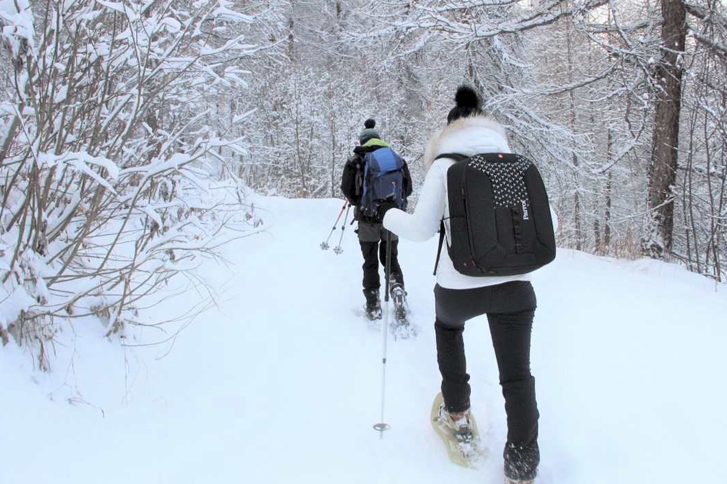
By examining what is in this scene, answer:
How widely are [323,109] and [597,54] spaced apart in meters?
6.87

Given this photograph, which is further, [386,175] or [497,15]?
[497,15]

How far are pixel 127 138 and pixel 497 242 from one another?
2.29 metres

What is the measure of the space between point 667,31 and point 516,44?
539cm

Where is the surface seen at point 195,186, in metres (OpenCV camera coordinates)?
(-1.19, -0.39, 3.25)

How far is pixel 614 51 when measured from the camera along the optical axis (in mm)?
6213

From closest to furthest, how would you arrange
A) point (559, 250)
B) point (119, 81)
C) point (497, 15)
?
point (119, 81) < point (559, 250) < point (497, 15)

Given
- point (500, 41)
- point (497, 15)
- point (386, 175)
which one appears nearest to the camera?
point (386, 175)

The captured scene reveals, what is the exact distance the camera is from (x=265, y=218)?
7966 mm

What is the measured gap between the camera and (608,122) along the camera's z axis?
14948 mm

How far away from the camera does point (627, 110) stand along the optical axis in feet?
23.4

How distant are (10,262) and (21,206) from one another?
318 mm

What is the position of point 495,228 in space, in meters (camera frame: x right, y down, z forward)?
(0.62, -0.06, 2.16)

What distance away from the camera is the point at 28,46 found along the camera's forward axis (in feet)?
7.33

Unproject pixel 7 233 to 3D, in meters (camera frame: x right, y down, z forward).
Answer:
(-1.99, -0.05, 2.55)

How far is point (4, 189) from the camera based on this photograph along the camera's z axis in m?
2.67

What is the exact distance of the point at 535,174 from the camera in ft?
7.52

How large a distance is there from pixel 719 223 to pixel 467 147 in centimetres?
547

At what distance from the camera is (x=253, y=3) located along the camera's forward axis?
13.5m

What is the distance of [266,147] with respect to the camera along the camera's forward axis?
13.2 metres

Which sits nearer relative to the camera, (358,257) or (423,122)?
(358,257)

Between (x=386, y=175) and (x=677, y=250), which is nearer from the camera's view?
(x=386, y=175)

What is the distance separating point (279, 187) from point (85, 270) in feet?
32.2
